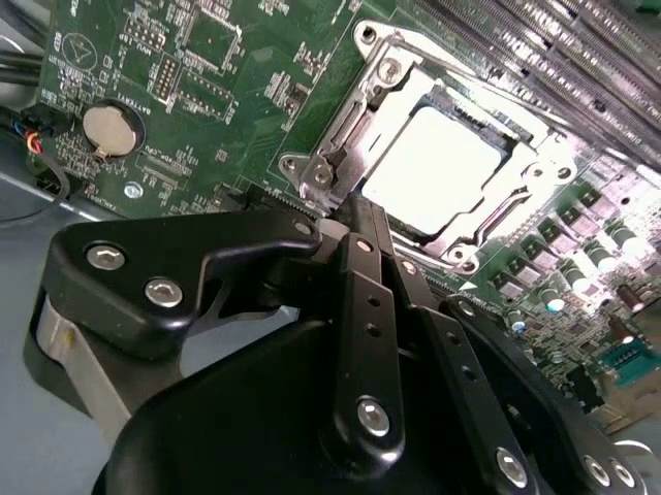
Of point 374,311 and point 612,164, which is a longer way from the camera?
point 612,164

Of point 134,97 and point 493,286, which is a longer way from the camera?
point 493,286

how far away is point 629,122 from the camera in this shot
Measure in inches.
approximately 5.8 inches

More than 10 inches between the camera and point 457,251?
no

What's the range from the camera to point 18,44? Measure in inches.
approximately 6.3 inches

